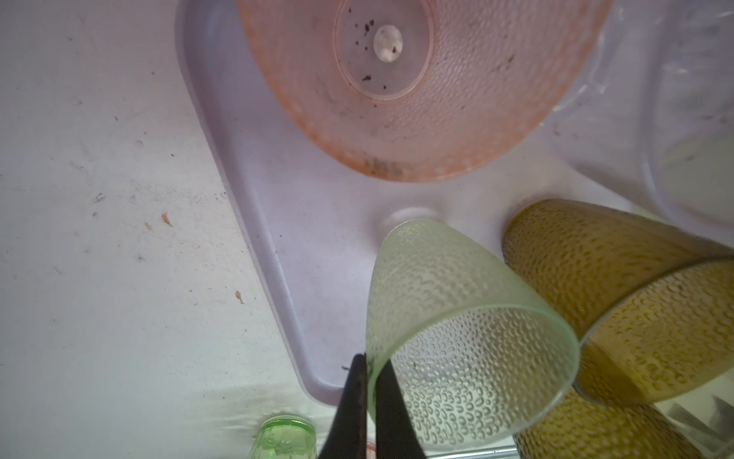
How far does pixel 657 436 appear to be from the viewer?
0.356ft

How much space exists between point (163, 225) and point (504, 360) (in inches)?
7.54

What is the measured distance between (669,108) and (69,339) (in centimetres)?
39.9

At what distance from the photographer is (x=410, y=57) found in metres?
0.119

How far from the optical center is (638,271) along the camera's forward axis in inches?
3.35

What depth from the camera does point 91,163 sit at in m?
0.134

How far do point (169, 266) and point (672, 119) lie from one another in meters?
0.298

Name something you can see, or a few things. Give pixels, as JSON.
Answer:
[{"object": "pale green glass", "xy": [457, 318]}, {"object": "olive-brown glass", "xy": [595, 278]}]

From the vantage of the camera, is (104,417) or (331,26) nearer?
(331,26)

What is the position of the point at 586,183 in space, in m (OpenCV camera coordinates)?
(0.127, -0.023, 0.149)

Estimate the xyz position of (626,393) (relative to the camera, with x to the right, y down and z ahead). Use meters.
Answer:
(0.114, 0.069, 0.113)

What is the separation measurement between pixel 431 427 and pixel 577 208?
0.117m

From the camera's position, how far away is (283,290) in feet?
0.562

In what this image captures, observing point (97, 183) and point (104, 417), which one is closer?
point (97, 183)

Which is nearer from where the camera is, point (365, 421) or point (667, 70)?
point (365, 421)

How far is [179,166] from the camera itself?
0.137 metres

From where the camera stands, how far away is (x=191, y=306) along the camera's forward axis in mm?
177

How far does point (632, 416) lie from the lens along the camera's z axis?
0.115m
